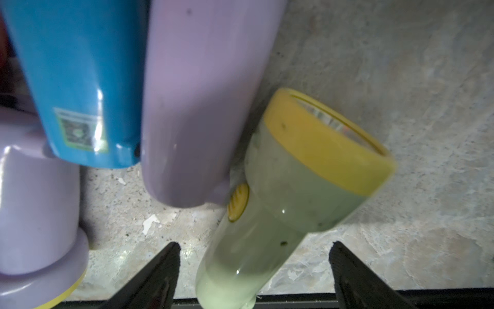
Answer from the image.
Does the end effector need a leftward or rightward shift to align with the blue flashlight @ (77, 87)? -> left
